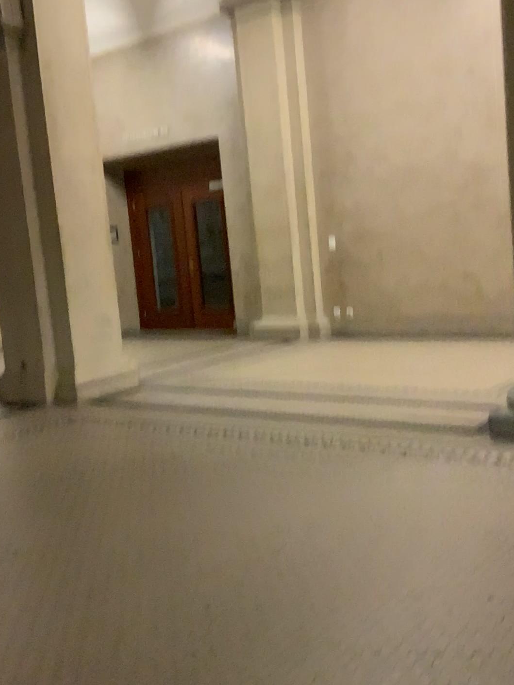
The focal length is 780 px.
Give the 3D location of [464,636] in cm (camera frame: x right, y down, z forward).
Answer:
(58, 82, 220)

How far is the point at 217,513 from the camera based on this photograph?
340 centimetres

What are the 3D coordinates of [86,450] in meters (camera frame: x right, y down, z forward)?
(-1.02, 0.65, 4.68)

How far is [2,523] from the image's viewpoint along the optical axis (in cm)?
354

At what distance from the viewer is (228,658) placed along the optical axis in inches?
86.4

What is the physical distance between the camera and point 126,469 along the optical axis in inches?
166

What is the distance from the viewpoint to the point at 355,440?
4462 mm

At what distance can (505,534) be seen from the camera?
2.89m

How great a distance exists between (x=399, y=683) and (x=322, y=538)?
40.2 inches

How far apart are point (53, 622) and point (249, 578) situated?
0.66m

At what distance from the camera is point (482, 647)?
2.13 m

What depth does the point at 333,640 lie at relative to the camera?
7.38 ft

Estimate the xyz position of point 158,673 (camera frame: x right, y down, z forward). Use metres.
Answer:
(-0.27, 0.90, 2.15)

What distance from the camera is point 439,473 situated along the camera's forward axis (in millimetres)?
3724
